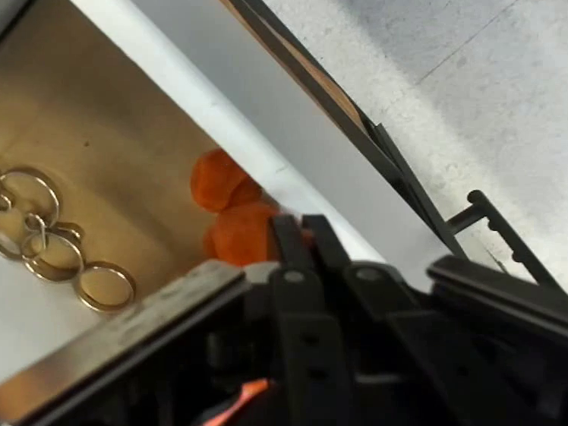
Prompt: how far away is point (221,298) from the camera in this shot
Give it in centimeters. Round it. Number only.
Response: 11

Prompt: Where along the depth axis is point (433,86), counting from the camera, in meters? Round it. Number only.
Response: 0.76

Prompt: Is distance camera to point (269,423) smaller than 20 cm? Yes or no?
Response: Yes.

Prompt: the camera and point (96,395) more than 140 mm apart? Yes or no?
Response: No.

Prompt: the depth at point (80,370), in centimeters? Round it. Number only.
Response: 9

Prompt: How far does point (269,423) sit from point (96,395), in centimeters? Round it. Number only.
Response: 3

